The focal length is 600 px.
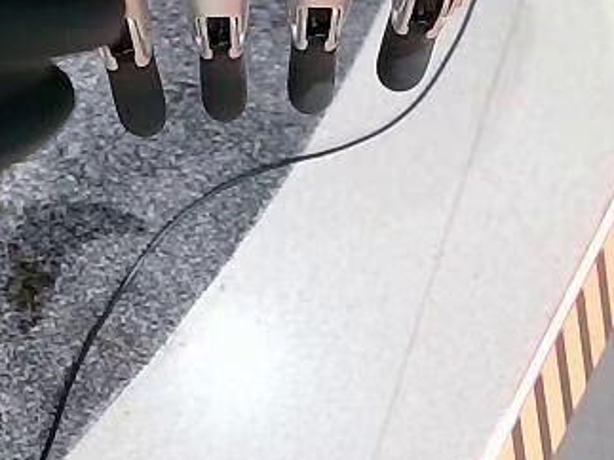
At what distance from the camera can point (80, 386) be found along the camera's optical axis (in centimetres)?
51.3

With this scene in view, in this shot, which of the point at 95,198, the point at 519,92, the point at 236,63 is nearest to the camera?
the point at 236,63

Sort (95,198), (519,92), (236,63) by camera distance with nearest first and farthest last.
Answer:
(236,63) → (95,198) → (519,92)

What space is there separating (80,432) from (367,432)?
0.982 ft

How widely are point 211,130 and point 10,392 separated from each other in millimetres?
293

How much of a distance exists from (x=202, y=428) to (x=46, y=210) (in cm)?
25.0

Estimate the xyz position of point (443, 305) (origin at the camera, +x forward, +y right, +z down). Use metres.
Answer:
(0.702, 0.155, 0.087)

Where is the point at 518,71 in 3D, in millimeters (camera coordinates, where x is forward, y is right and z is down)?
(767, 255, -193)

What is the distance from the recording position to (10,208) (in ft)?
1.590

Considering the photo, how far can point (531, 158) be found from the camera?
772 mm

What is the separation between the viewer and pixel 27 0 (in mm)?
56

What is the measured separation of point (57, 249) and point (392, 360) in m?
0.371

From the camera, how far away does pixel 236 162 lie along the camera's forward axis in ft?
1.918

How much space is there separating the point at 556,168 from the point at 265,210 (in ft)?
1.323

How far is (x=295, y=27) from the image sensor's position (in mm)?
157

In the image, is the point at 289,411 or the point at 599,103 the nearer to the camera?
the point at 289,411

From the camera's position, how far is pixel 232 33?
0.154 meters

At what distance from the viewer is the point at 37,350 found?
19.46 inches

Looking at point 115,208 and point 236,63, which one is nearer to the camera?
point 236,63

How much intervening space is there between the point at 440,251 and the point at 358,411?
202 millimetres

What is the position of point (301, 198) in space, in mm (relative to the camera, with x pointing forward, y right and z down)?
(622, -6, -32)

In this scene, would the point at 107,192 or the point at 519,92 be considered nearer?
the point at 107,192

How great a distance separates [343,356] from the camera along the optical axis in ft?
2.100
